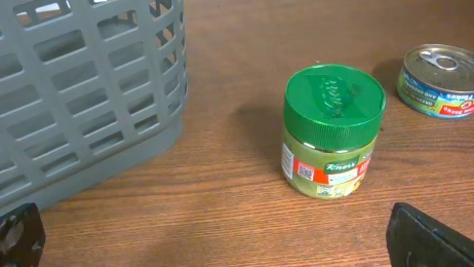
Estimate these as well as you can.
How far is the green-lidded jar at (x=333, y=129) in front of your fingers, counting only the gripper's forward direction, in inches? 4.2in
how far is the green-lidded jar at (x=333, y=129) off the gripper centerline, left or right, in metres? right: 0.071m
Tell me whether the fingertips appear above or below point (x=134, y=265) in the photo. above
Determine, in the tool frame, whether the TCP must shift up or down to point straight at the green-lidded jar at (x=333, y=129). down
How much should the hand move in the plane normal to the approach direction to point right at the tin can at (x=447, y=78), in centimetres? right: 21.0cm, down: 3.8cm
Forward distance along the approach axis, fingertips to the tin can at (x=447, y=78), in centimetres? 21.4cm
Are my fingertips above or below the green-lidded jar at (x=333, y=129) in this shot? below
